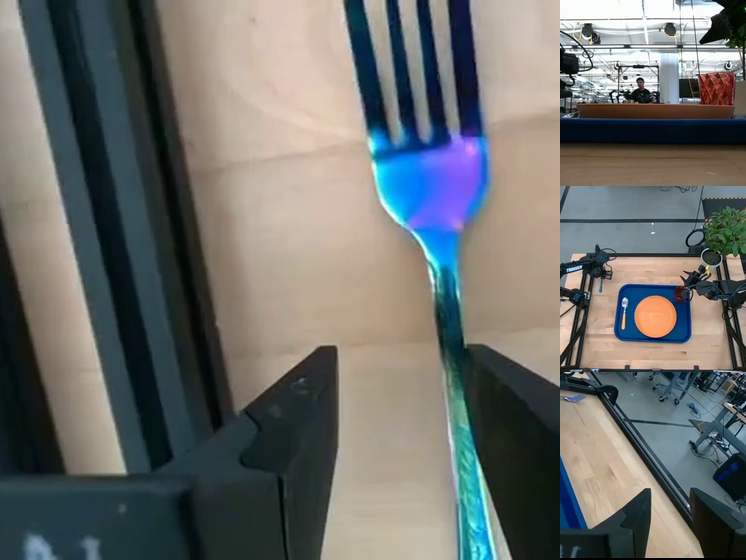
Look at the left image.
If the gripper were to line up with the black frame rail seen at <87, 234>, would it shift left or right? left
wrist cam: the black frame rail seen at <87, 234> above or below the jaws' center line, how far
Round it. 1in up
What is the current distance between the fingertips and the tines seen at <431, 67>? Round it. 3in
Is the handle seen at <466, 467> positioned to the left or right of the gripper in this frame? right
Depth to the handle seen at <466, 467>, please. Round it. 5in
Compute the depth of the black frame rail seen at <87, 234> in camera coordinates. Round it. 5in
